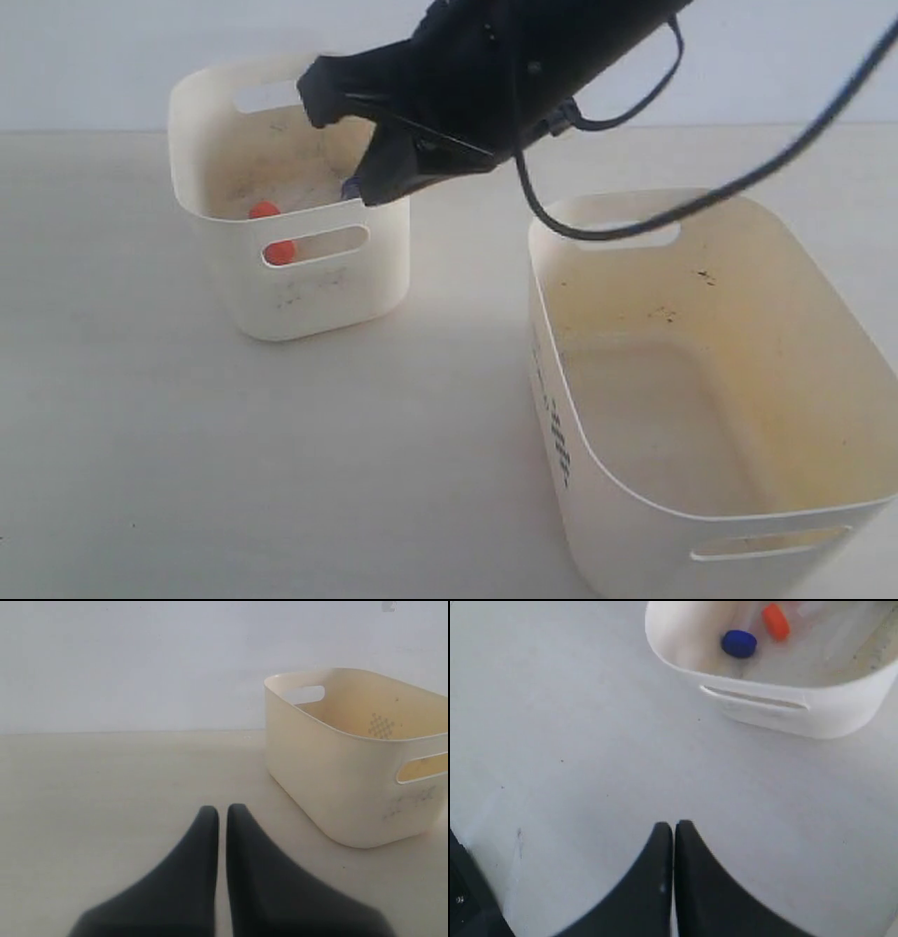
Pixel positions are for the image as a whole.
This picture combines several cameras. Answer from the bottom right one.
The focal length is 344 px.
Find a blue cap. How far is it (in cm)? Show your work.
Position in the image: (738, 643)
Endpoints: (720, 639), (755, 648)
Span in the image = sqrt((755 - 720)^2 + (648 - 639)^2) = 36 px
Physical span: about 3.7 cm
Distance = focal length * physical span / span in the image = 344 * 3.7 / 36 = 35.4 cm
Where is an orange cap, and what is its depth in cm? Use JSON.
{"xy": [774, 620], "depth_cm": 34.8}
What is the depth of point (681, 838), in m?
0.102
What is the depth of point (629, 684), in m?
0.431
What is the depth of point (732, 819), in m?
0.334
